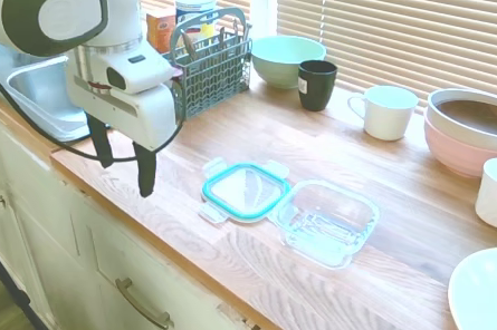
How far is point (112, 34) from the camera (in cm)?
50.6
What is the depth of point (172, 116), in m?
0.540
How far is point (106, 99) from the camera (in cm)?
57.5
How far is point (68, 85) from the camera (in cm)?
63.3
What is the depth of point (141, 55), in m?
0.530
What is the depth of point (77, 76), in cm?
61.0
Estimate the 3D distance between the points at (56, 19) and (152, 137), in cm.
17.3
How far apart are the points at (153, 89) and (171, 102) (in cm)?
2.7
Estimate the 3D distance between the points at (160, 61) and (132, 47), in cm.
3.7
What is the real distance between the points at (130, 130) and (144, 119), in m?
0.052
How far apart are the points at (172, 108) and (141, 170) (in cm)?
11.1
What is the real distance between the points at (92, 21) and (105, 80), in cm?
8.7
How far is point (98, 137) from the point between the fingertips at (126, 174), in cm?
6.8
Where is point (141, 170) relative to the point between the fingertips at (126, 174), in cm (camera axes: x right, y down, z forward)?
3.3, -1.3, -5.9
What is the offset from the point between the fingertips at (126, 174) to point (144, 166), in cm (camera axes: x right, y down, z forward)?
3.7, -1.7, -5.8
